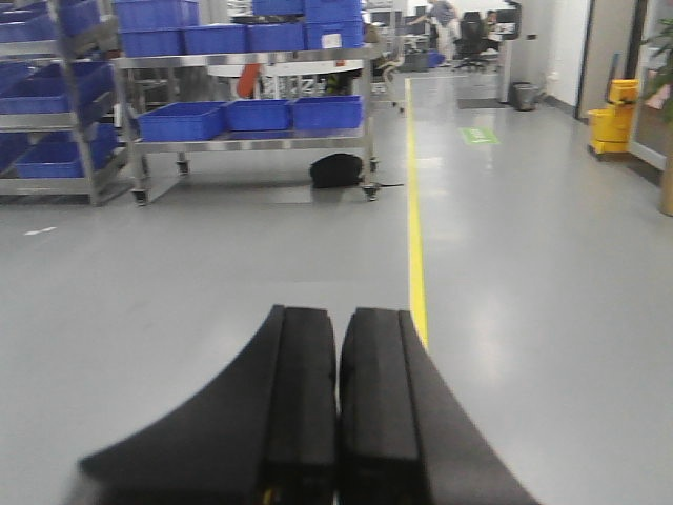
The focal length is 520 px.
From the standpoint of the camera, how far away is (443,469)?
72 millimetres

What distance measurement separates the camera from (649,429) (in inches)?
50.72

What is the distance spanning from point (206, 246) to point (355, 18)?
5.046ft

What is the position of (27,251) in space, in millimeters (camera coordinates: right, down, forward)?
(-1456, 110, 2603)

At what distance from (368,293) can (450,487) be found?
1954mm

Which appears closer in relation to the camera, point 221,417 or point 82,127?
point 221,417

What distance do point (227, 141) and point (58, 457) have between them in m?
2.082

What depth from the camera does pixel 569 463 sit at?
120.1 centimetres

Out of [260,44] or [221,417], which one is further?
[260,44]

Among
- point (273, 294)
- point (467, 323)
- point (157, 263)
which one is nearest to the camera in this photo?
point (467, 323)

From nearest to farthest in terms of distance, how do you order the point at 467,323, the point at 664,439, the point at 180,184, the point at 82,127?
the point at 664,439, the point at 467,323, the point at 82,127, the point at 180,184

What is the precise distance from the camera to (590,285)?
198.5 centimetres

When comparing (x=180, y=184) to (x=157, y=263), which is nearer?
(x=157, y=263)

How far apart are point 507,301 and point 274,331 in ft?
6.358

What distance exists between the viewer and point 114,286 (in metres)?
2.189

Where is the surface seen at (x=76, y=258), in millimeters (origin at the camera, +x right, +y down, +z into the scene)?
(-1169, 135, 2496)

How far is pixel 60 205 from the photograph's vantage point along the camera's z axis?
328.1 cm

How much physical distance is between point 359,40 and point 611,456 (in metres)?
2.426

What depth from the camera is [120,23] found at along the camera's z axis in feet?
9.603

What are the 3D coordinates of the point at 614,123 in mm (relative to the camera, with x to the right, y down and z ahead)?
(1982, -720, 3552)

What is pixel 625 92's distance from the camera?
3.478 metres

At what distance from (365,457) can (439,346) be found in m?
1.653

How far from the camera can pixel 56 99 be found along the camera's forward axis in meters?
3.056
